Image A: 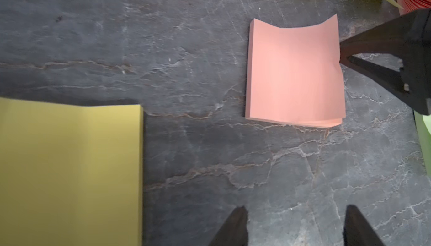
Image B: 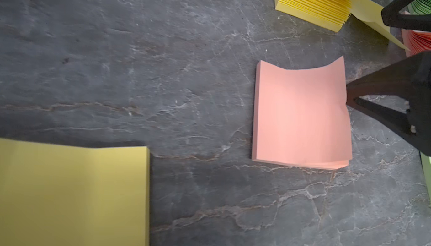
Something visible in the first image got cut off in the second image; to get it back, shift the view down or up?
down

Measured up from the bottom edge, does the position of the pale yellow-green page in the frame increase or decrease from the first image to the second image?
decrease

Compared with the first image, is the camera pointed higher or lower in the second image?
higher

